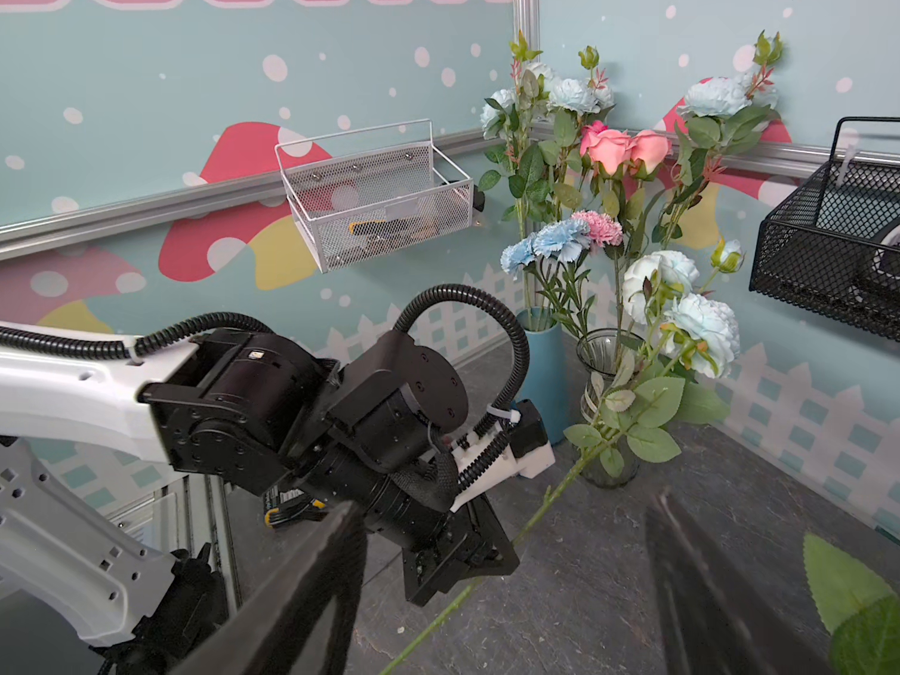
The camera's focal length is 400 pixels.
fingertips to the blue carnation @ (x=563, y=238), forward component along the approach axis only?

It's 39.6 cm.

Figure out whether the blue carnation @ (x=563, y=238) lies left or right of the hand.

Right.

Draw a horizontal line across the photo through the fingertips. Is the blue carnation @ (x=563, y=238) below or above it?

The blue carnation @ (x=563, y=238) appears above the fingertips in the photo.

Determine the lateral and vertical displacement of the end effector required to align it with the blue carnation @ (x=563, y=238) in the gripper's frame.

Move the gripper 7.5 cm to the right and 5.7 cm down.

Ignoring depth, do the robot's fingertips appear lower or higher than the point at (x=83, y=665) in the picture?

In the picture, the robot's fingertips appear higher than the point at (x=83, y=665).

